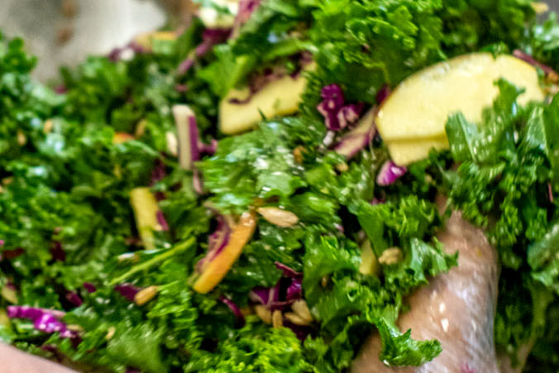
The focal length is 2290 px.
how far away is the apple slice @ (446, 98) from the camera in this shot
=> ~0.86m
